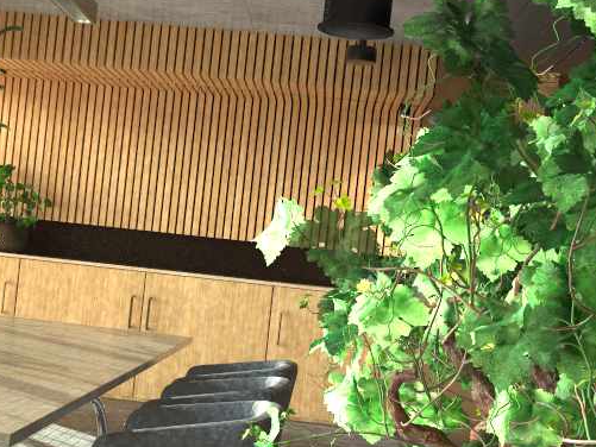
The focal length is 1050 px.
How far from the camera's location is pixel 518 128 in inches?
47.4

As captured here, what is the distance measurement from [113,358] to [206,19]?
4.89 meters

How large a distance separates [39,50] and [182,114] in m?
1.69

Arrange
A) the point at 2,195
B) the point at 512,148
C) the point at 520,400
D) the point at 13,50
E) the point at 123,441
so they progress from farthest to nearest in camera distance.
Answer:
the point at 2,195, the point at 13,50, the point at 123,441, the point at 520,400, the point at 512,148

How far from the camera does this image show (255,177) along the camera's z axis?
10.6 meters

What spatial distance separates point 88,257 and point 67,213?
518 millimetres

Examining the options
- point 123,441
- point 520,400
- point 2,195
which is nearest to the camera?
point 520,400

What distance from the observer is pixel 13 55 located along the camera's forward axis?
376 inches

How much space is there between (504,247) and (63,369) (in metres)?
3.14

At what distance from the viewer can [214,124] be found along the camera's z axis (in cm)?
1061

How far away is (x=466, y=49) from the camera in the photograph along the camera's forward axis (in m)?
1.12

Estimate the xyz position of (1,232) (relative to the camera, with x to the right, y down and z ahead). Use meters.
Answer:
(-2.90, 0.09, 10.15)

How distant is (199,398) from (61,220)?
21.5ft

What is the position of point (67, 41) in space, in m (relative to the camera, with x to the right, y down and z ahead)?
(-2.11, -1.67, 9.53)

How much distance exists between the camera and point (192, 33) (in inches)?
374

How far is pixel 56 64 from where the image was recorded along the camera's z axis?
31.8ft

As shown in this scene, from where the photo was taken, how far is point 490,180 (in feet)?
4.21

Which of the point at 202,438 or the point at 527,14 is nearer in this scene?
the point at 202,438

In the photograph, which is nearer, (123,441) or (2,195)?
(123,441)

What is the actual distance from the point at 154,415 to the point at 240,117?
6741 millimetres

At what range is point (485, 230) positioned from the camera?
145cm

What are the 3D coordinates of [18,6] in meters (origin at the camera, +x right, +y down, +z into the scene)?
(-2.50, -1.94, 9.33)

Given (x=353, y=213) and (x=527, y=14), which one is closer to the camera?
(x=353, y=213)
